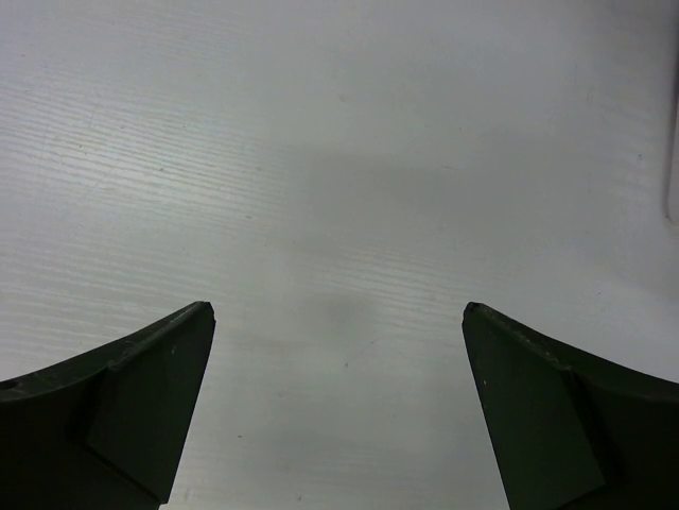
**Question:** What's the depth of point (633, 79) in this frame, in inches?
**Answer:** 9.9 inches

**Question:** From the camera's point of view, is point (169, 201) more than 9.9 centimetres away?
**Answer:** yes

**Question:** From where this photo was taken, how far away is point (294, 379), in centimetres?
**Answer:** 21.0 centimetres

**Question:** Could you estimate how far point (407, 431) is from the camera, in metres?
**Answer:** 0.216 metres

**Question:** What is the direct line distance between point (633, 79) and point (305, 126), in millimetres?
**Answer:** 204 millimetres

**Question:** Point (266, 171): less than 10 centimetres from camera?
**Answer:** no

